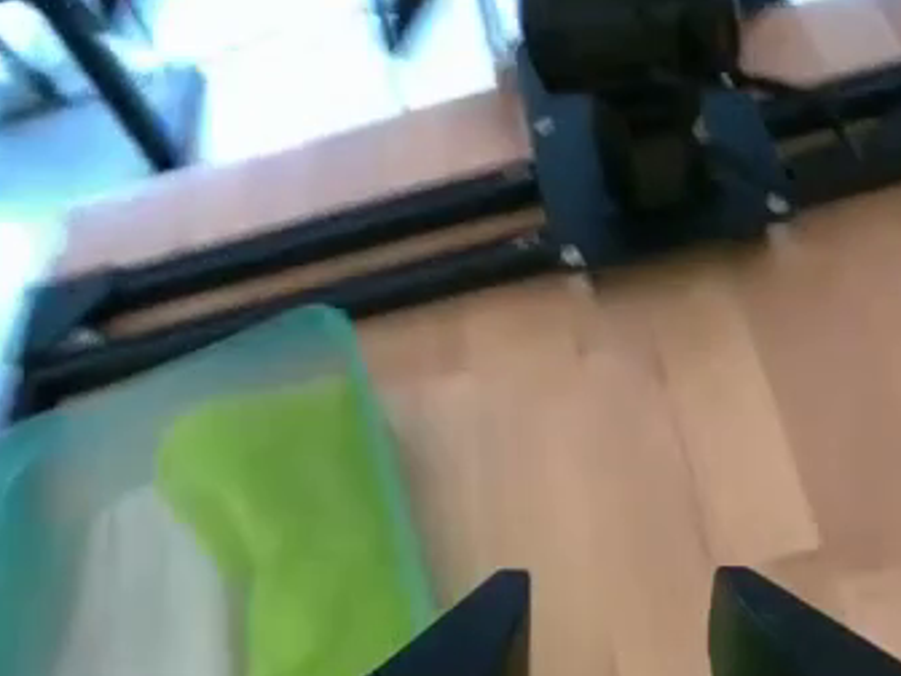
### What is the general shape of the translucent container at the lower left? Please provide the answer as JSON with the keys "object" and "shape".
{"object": "translucent container", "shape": "rectangular with rounded corners"}

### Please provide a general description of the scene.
The blurred image shows a wooden surface with a container at the lower left that holds a soft, cloth-like item. Dark bars and a bolted plate supporting a black device run across the upper part of the view, with a bright area beyond them. Two dark gripper tips are visible at the bottom edge.

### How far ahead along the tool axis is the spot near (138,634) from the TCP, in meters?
About 0.218 m.

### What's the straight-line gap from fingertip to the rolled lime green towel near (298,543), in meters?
About 0.247 m.

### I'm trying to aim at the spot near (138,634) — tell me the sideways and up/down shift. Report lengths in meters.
Left: 0.182 m, then down: 0.138 m.

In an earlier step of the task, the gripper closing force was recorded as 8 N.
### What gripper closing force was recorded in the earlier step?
8 N

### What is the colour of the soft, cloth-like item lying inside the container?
The cloth-like item is bright lime green.

